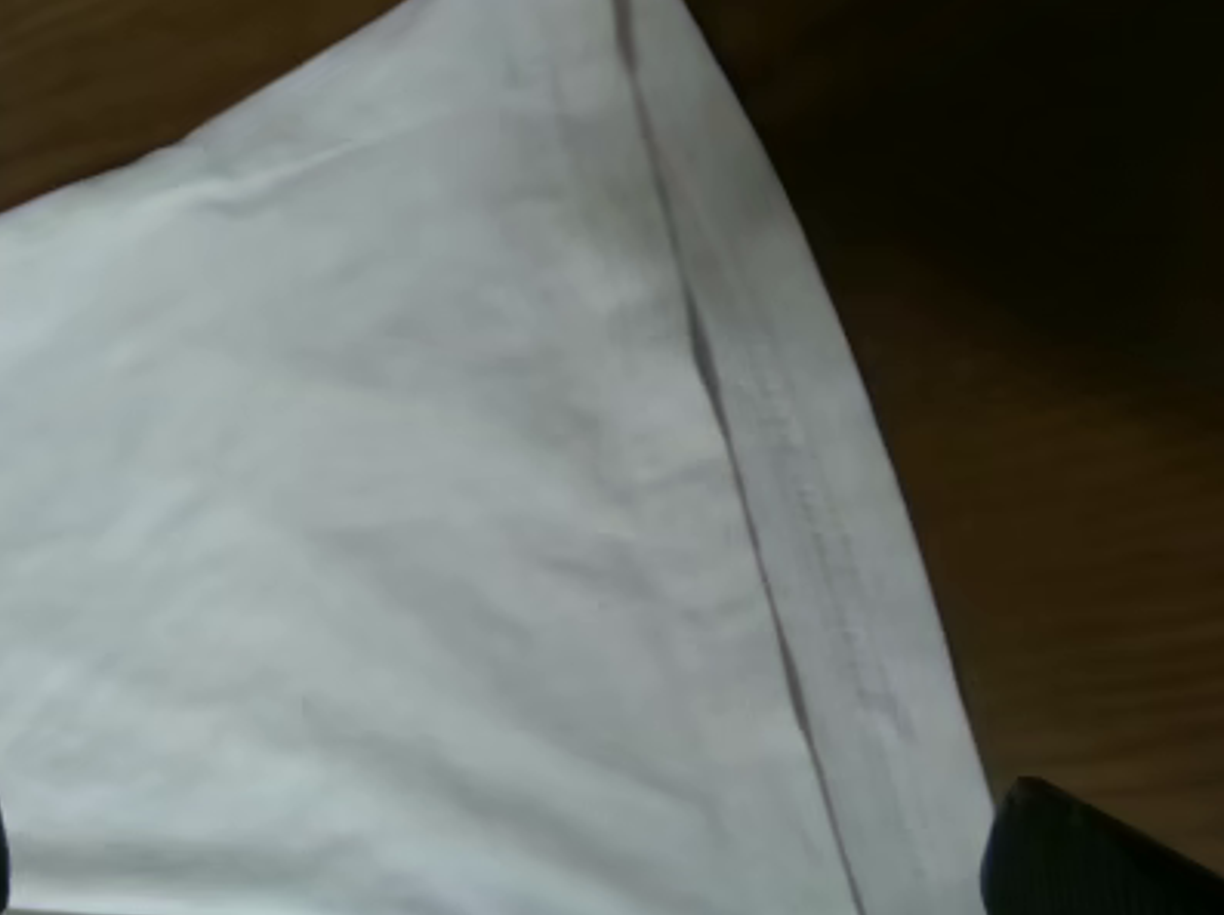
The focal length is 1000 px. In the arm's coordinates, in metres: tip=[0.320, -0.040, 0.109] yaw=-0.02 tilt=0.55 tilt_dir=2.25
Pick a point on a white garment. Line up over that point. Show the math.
White garment: at (208, 522)
Going straight down, the gripper lands at: (703, 653)
Error right in the image ≈ -0.124 m
Error up in the image ≈ 0.025 m
Image right, in the arm's axes = (cos(yaw), sin(yaw)) = (cos(-0.02), sin(-0.02)) = (1.000, -0.020)
Image up, in the arm's axes = (-sin(yaw), cos(yaw)) = (0.020, 1.000)
Move = error right * image right + error up * image up = -0.124 * (1.000, -0.020) + 0.025 * (0.020, 1.000) = (-0.123, 0.027) m
Target = tip + move = (0.320, -0.040) + (-0.123, 0.027) = (0.197, -0.013) m
Distance to move = sqrt((-0.123)^2 + 0.027^2) = 0.126 m
Lined up before the move (within 0.02 m)? 0.126 >= 0.02, so no
